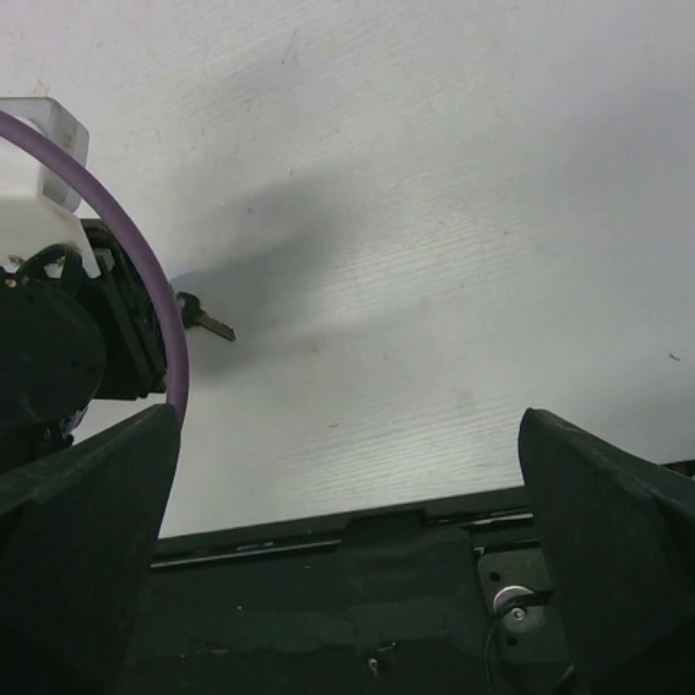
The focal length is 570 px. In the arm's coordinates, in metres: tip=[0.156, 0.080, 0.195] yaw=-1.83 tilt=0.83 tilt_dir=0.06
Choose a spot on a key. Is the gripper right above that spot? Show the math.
Key: pixel (193, 314)
Spot straight below the gripper: (463, 348)
Error right in the image ≈ -0.183 m
Error up in the image ≈ 0.018 m
Image right, in the arm's axes = (cos(yaw), sin(yaw)) = (cos(-1.83), sin(-1.83)) = (-0.256, -0.967)
Image up, in the arm's axes = (-sin(yaw), cos(yaw)) = (0.967, -0.256)
Move = error right × image right + error up × image up = -0.183 × (-0.256, -0.967) + 0.018 × (0.967, -0.256) = (0.064, 0.172) m
New position = tip + move = (0.156, 0.080) + (0.064, 0.172) = (0.220, 0.252) m
Distance to move = √(0.064² + 0.172²) = 0.184 m
Lined up (within 0.02 m)? 0.184 ≥ 0.02, so no
